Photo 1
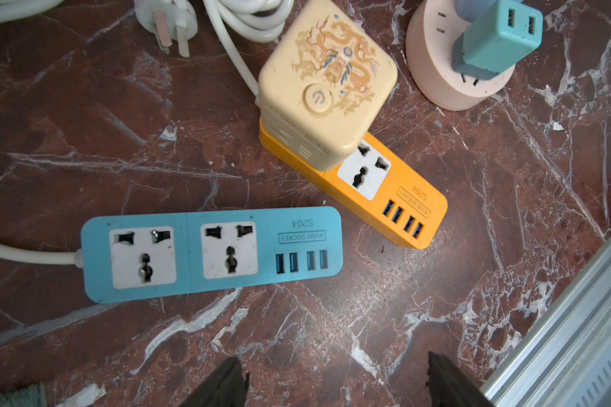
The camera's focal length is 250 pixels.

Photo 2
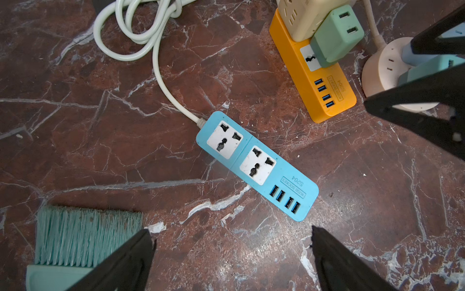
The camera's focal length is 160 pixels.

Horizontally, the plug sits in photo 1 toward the left.
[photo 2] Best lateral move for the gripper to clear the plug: left.
